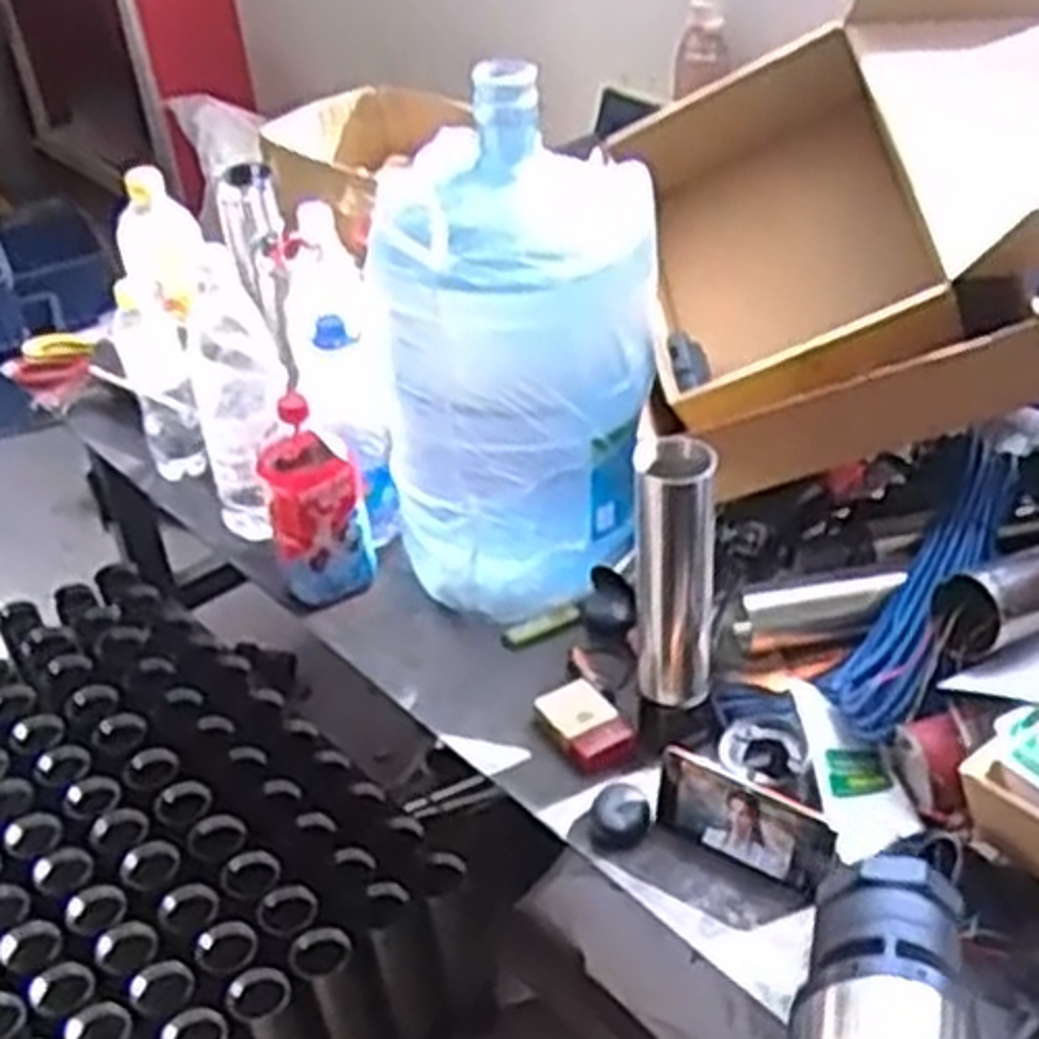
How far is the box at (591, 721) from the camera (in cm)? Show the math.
Edges: (553, 689), (620, 767)
Physical size ≈ 9.3 cm
Size in pixels = √((620 − 553)² + (767 − 689)²) = 103 px
Focal length ≈ 1400 px
Distance = focal length × physical size / size in pixels = 1400 × 9.3 / 103 = 126.4 cm
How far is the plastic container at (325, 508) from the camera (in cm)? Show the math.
Edges: (302, 429), (337, 603)
Physical size ≈ 17.8 cm
Size in pixels = √((337 − 302)² + (603 − 429)²) = 177 px
Distance = focal length × physical size / size in pixels = 1400 × 17.8 / 177 = 140.8 cm
